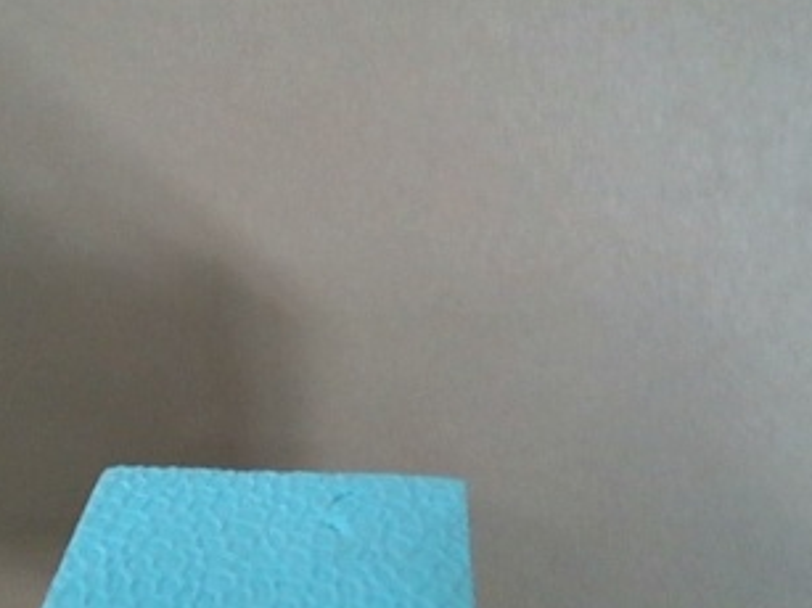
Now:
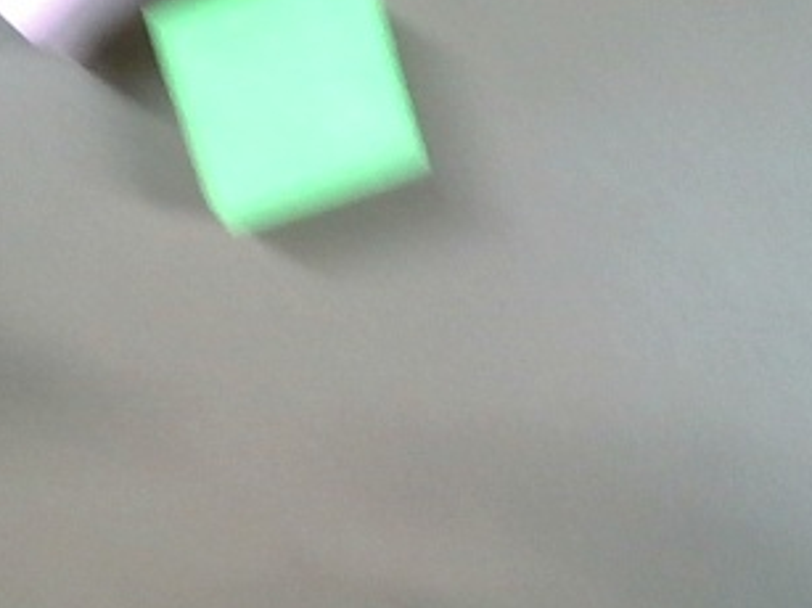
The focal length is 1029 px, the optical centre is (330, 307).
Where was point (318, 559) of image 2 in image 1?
[168, 195]
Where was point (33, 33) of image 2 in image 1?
out of view
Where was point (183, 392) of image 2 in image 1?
out of view
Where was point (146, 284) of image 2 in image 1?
out of view
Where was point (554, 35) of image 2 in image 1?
out of view
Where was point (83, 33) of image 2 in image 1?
out of view
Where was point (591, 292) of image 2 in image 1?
out of view
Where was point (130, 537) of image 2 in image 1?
out of view
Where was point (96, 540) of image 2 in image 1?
out of view
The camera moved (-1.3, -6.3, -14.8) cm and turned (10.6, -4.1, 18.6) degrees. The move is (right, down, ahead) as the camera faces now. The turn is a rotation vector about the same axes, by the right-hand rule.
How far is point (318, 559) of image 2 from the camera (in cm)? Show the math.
Match in image 1: (168, 195)
Lens distortion: small
With the camera's turn undone = (168, 195) rotated by (-10.6, 4.1, -18.6) degrees = (245, 428)
Disparity in y = 428 - 559 = -131 px
Pixels from centre = 428 - 307 = 121 px
Depth = (focal length × move down - pixels from centre × move ahead) / disparity = (1029 × (-6.3) - 121 × (-14.8)) / (-131) = (-6482.7 - (-1790.8)) / (-131) = -4691.9 / (-131) = 35.8 cm
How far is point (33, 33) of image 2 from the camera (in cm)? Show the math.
Match in image 1: out of view, so can't triangulate
Depth by eye ≈ 27.1 cm
